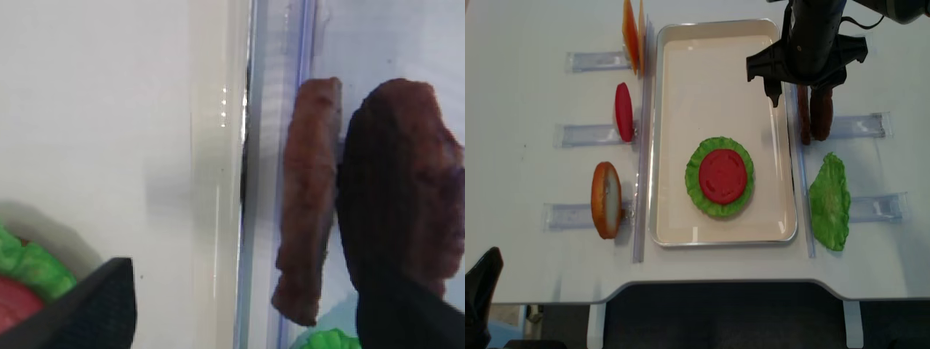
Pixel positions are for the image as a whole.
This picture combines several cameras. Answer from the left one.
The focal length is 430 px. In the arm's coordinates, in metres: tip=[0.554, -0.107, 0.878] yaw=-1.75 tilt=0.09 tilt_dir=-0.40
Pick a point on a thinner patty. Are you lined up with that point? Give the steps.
Thinner patty: at (312, 202)
Spot straight below the gripper: (241, 192)
Offset right in the image ≈ 0.019 m
Offset up in the image ≈ 0.022 m, ignoring height (the point only appears below the landing spot because of the viewpoint)
Image right, in the arm's axes = (cos(yaw), sin(yaw)) = (cos(-1.75), sin(-1.75)) = (-0.178, -0.984)
Image up, in the arm's axes = (-sin(yaw), cos(yaw)) = (0.984, -0.178)
Move = offset right * image right + offset up * image up = 0.019 * (-0.178, -0.984) + 0.022 * (0.984, -0.178) = (0.018, -0.023) m
New position = tip + move = (0.554, -0.107) + (0.018, -0.023) = (0.572, -0.130) m
Distance to move = sqrt(0.018^2 + (-0.023)^2) = 0.029 m
Lined up (within 0.02 m)? 0.029 >= 0.02, so no
